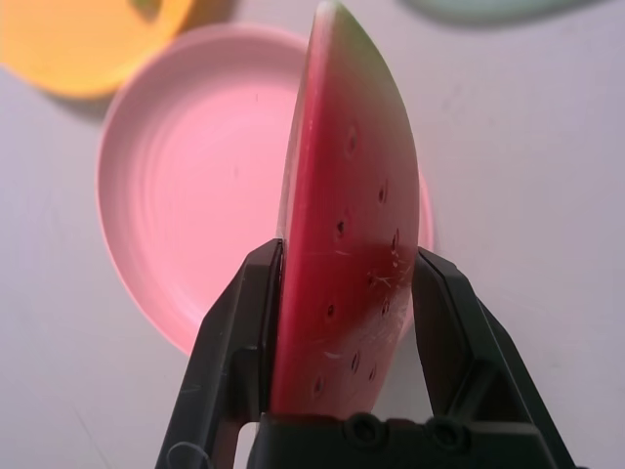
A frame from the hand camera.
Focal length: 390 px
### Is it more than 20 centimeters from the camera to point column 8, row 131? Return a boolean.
true

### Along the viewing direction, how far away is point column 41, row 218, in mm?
Depth: 290 millimeters.

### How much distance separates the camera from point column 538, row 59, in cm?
Point column 538, row 59 sits about 16.0 centimeters away.

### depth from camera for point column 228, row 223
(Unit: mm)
Around 235 millimeters.

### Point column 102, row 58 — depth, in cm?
22.2 centimeters, roughly.

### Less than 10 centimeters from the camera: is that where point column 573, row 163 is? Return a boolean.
false

